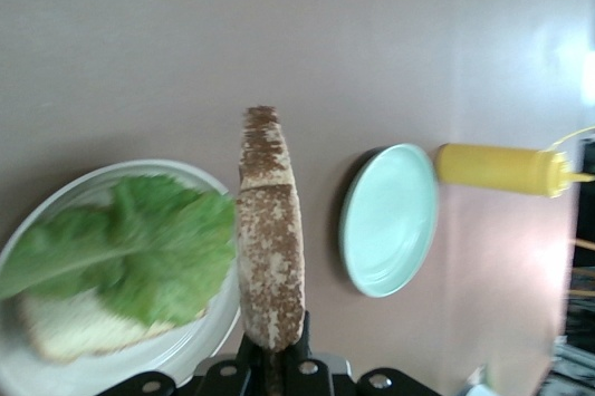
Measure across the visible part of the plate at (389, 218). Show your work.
True size ≈ 19.8 cm
Opposite edges: (379, 296), (397, 145)
Size in the image = √((397 − 379)² + (296 − 145)²) = 152 px
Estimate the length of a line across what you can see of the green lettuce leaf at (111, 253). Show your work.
True size ≈ 9.5 cm
Opposite edges: (104, 304), (123, 177)
Size in the image = √((123 − 104)² + (304 − 177)²) = 128 px
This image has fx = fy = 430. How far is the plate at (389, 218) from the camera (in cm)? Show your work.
Depth = focal length × true size / size in the image = 430 × 19.8 / 152 = 56.0 cm
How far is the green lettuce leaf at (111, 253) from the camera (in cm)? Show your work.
Depth = focal length × true size / size in the image = 430 × 9.5 / 128 = 31.9 cm
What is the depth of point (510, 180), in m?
0.60
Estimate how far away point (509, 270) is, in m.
0.98
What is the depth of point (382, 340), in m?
0.63
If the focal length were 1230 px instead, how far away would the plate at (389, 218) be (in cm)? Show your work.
Depth = focal length × true size / size in the image = 1230 × 19.8 / 152 = 160.2 cm
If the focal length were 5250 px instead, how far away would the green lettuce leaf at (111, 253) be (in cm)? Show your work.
Depth = focal length × true size / size in the image = 5250 × 9.5 / 128 = 389.6 cm
